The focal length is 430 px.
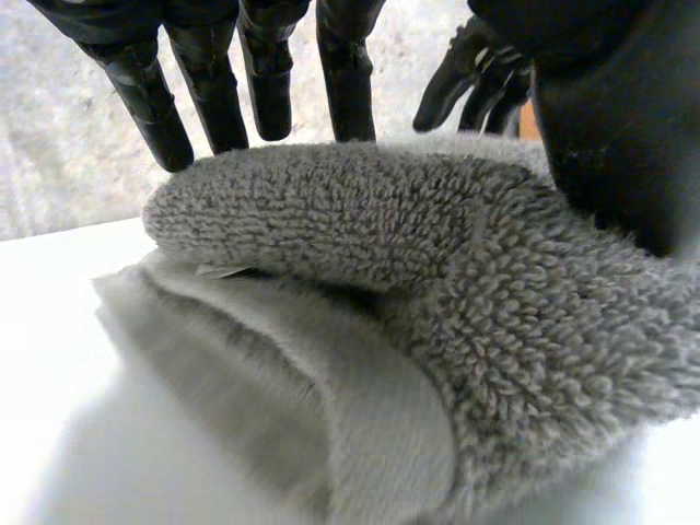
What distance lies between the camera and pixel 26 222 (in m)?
0.510

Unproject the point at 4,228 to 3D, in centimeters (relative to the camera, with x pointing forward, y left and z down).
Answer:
(49.7, 40.5, -4.5)

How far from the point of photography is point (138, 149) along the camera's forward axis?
582mm

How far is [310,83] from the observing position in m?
0.756

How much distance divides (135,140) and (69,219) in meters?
0.134

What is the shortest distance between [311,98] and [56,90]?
38.9cm

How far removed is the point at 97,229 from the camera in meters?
0.533

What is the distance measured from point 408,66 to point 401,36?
6.0 centimetres

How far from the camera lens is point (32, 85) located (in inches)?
19.48

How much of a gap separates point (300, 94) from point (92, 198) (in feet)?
1.240

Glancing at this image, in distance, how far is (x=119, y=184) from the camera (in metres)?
0.573

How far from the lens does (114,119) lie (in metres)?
0.557

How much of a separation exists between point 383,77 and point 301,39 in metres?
0.216

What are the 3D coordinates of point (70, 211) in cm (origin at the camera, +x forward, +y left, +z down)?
(53.9, 35.5, -6.9)

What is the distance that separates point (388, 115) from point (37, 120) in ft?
2.046

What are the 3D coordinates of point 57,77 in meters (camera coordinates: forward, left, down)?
(0.509, 0.352, -0.227)

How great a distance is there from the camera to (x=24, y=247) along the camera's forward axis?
458mm

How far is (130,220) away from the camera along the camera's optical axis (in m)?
0.573
